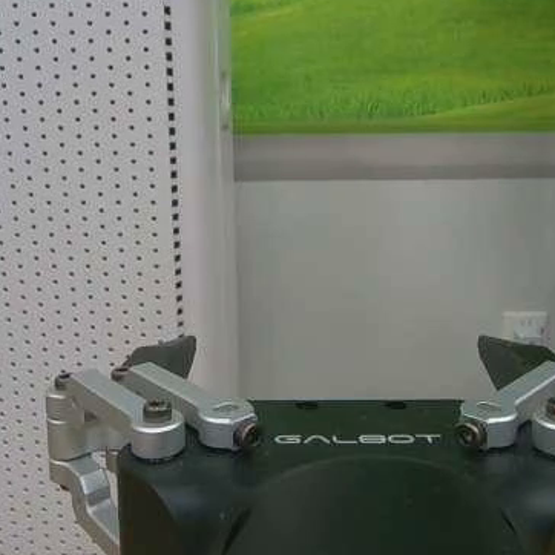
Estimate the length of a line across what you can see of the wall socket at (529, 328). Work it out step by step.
Physical size ≈ 8.6 cm
Edges: (503, 328), (548, 328)
Apparent size = 548 - 503 = 45 px
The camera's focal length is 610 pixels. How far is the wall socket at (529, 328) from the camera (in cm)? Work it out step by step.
Depth = focal length * physical size / apparent size = 610 * 8.6 / 45 = 116.6 cm
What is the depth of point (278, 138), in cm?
110.0
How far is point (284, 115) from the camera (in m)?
1.09
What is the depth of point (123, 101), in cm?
57.1
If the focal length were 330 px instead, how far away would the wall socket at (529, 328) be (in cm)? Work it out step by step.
Depth = focal length * physical size / apparent size = 330 * 8.6 / 45 = 63.1 cm
